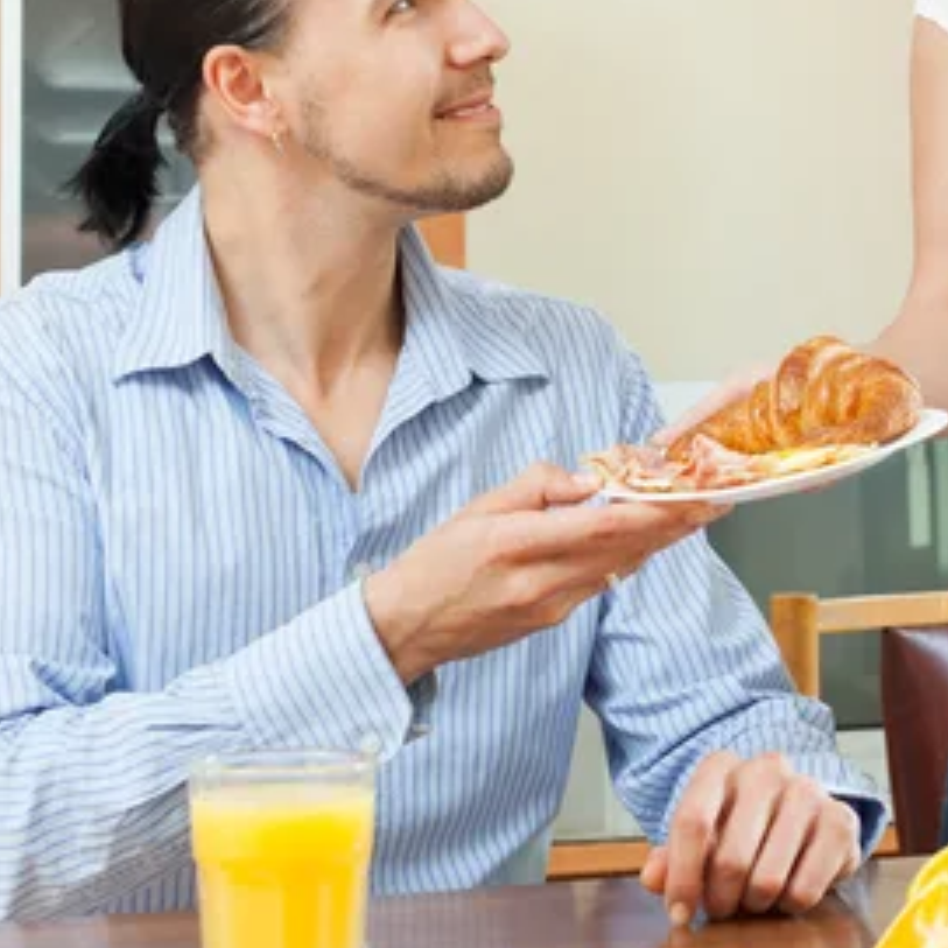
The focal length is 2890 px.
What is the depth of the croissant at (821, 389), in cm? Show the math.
Opposite edges: (695, 428), (921, 409)
Actual span ≈ 13.0 cm
Span in the image = √((921 − 695)² + (428 − 409)²) = 227 px
Distance = focal length × actual span / span in the image = 2890 × 13.0 / 227 = 165.5 cm
